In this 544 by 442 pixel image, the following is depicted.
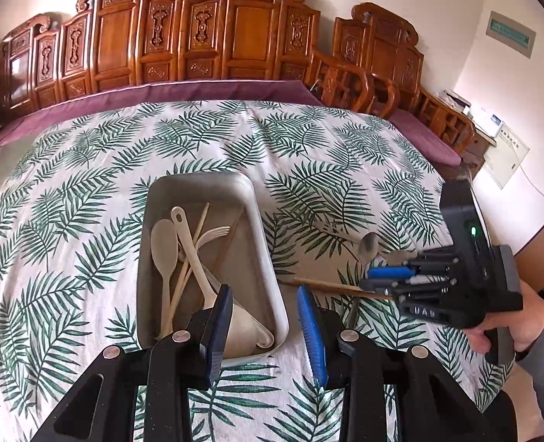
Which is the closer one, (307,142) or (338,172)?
(338,172)

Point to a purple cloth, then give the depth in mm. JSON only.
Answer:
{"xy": [204, 92], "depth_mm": 861}

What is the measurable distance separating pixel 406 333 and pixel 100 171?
1.694ft

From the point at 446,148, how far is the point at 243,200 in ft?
4.128

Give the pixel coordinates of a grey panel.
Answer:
[511,33]

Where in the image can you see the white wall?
(440, 3)

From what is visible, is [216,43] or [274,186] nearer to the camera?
[274,186]

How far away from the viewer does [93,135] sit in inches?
15.46

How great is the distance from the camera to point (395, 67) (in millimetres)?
1130

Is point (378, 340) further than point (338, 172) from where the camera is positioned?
No

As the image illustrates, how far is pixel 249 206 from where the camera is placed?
302 mm

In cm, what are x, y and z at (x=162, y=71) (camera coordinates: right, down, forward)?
(-53.4, -75.2, 92.3)

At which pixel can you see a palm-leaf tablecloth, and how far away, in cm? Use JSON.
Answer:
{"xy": [72, 216], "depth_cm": 25.8}

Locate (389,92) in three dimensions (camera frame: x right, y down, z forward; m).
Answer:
(0.442, -0.489, 0.726)

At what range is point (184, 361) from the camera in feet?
0.223

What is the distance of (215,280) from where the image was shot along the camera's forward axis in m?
0.233

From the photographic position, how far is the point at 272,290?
0.216 meters

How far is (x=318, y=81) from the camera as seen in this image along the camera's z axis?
100.9 centimetres

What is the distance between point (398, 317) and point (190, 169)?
0.367 meters

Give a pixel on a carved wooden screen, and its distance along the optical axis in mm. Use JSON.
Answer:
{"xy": [188, 33], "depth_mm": 837}

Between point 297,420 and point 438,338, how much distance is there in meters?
0.216

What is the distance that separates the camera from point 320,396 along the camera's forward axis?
180mm
